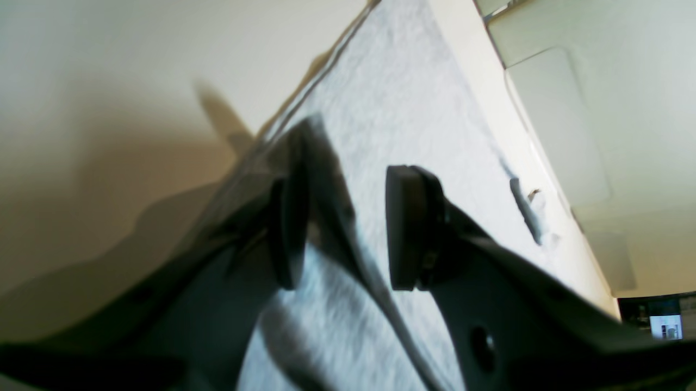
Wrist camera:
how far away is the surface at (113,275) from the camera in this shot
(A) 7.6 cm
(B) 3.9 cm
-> A
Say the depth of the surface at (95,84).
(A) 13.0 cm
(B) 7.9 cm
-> B
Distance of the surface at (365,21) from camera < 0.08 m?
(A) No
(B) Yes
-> A
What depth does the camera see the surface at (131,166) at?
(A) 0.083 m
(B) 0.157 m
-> A
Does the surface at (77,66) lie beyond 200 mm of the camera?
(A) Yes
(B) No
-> B
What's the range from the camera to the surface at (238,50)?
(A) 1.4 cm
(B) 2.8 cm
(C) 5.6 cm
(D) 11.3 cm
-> D
